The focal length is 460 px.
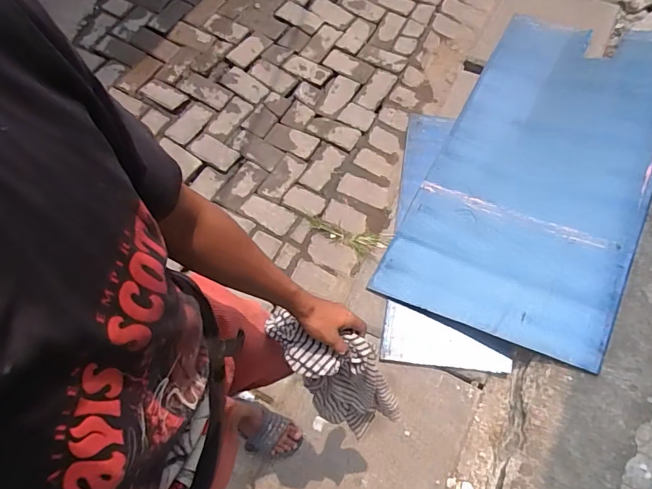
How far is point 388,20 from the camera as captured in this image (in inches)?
82.01

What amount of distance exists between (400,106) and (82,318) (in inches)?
70.48

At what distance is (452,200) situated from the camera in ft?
5.491

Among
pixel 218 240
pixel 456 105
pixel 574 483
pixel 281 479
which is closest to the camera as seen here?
pixel 218 240

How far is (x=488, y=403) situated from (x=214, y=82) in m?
1.622

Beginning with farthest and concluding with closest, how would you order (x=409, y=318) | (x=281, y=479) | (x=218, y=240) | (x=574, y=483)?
1. (x=409, y=318)
2. (x=281, y=479)
3. (x=574, y=483)
4. (x=218, y=240)

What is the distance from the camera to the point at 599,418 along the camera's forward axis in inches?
47.86

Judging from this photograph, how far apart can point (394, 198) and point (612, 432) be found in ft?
3.148

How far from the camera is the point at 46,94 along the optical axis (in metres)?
0.251

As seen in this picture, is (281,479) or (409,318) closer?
(281,479)

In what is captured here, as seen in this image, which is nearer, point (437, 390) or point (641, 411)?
point (641, 411)

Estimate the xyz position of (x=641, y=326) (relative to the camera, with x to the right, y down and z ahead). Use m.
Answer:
(0.897, 0.232, 1.303)

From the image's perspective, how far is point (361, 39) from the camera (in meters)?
2.027

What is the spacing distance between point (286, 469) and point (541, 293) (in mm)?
939

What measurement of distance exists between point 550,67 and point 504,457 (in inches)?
60.93

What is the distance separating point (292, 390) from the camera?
1450mm

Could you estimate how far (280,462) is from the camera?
1.360 meters

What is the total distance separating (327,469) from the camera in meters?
1.335

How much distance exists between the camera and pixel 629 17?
79.44 inches

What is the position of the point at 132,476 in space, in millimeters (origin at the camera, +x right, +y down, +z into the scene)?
(-138, 165, 327)

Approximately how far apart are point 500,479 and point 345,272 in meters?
0.756

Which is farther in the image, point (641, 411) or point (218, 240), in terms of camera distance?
point (641, 411)

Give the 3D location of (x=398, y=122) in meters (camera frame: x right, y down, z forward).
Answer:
(0.291, -0.492, 1.850)
